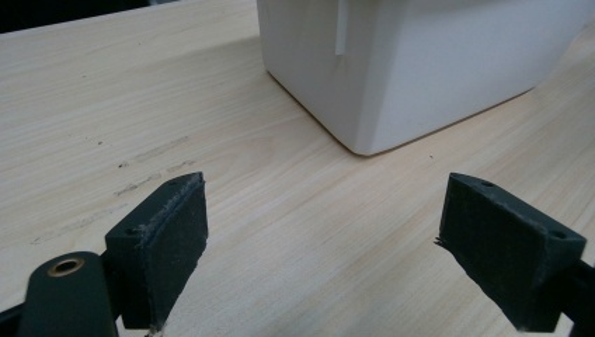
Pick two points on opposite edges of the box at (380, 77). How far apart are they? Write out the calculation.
True size ≈ 22.8 cm
Edge pixels: (274, 77), (545, 77)
Size in pixels = 545 - 274 = 271 px
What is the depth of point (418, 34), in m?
0.159
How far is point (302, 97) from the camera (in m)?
0.245
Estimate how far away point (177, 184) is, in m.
0.090
